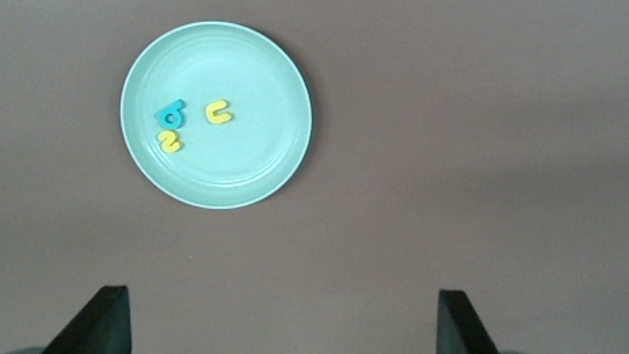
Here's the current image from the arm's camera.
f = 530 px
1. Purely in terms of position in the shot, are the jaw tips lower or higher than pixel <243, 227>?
lower
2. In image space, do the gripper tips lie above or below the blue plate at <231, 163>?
below
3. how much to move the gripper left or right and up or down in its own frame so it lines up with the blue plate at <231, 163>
86 mm to the left; 45 mm down
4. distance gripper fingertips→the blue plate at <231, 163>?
419 mm
